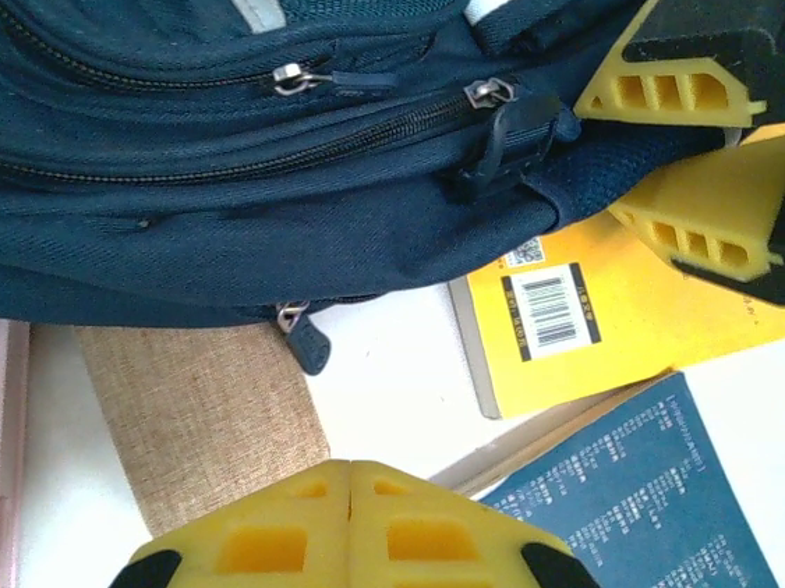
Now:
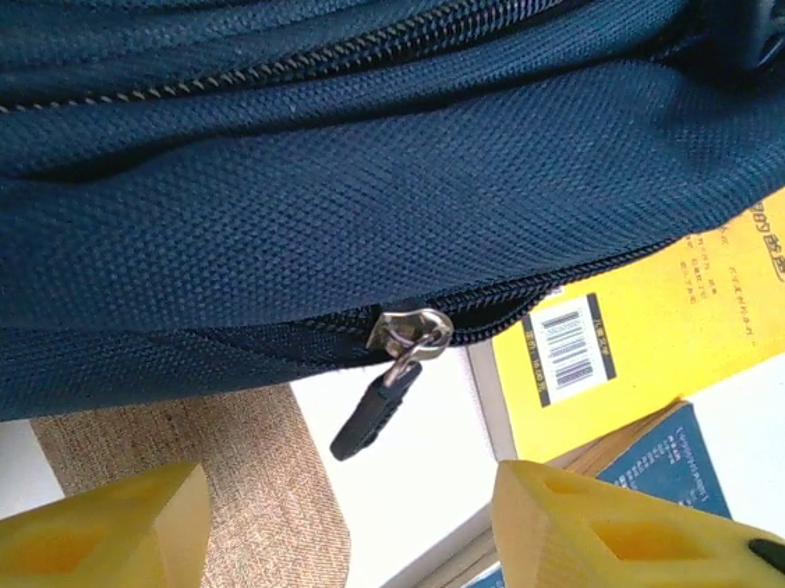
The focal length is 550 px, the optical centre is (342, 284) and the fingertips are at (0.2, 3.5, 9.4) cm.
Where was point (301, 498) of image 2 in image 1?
[282, 400]
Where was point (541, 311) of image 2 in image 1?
[521, 274]
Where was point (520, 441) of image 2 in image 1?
[499, 390]
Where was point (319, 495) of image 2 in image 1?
[300, 401]
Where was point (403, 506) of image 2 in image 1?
[389, 442]
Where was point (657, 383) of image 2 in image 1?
[646, 352]
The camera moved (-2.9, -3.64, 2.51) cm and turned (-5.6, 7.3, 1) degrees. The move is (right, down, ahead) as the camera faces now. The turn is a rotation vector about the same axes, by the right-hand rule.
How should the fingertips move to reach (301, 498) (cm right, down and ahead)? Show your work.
In image 1: (282, 400)
Lens distortion: small
Corrected for the turn = (282, 400) rotated by (5.6, -7.3, -1) degrees = (213, 348)
Disparity in y = 348 − 498 = -150 px
Pixels from centre = 348 − 284 = 64 px
Depth = (focal length × move down − pixels from centre × move ahead) / disparity = (550 × (-3.64) − 64 × 2.51) / (-150) = (-2002 − 160.64) / (-150) = -2162.64 / (-150) = 14.4 cm
Right of the camera = (x − centre x) × depth / focal length = (301 − 342) × 14.4 / 550 = -1.1 cm
Down from the camera = (y − centre y) × depth / focal length = (498 − 284) × 14.4 / 550 = 5.6 cm
From the fingertips = (right, down, depth) − fingertips = (-1.1, 5.6, 14.4) − (0.2, 3.5, 9.4) = (-1.3, 2.1, 5.0) cm
If I closed now, would that point be between the fingertips? no
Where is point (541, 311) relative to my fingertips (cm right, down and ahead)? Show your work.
In image 1: (521, 274)
Lens distortion: small
Corrected for the turn = (521, 274) rotated by (5.6, -7.3, -1) degrees = (446, 219)
Disparity in x = 446 − 541 = -95 px
Pixels from centre = 446 − 342 = 104 px
Depth = (focal length × move right − pixels from centre × move ahead) / disparity = (550 × (-2.9) − 104 × 2.51) / (-95) = (-1595 − 261.04) / (-95) = -1856.04 / (-95) = 19.5 cm
Right of the camera = (x − centre x) × depth / focal length = (541 − 342) × 19.5 / 550 = 7.1 cm
Down from the camera = (y − centre y) × depth / focal length = (311 − 284) × 19.5 / 550 = 1.0 cm
From the fingertips = (right, down, depth) − fingertips = (7.1, 1.0, 19.5) − (0.2, 3.5, 9.4) = (6.9, -2.5, 10.1) cm
If I closed now, would that point be between the fingertips? no
